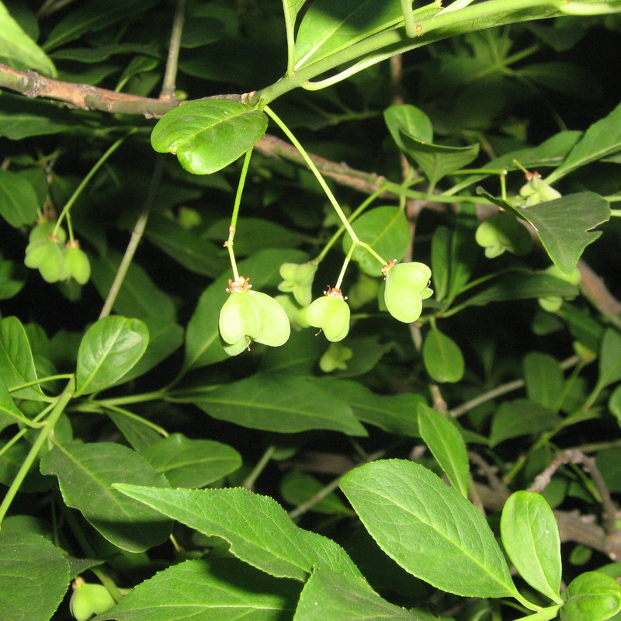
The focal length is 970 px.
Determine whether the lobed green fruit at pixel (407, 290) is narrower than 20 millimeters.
yes
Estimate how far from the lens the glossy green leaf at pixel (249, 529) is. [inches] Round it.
about 6 inches
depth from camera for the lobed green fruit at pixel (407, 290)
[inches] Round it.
about 7 inches
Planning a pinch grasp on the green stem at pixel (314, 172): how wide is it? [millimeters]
about 1 millimeter
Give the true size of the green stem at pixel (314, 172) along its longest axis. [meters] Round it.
about 0.03 meters
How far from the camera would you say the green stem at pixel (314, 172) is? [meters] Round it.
about 0.16 meters
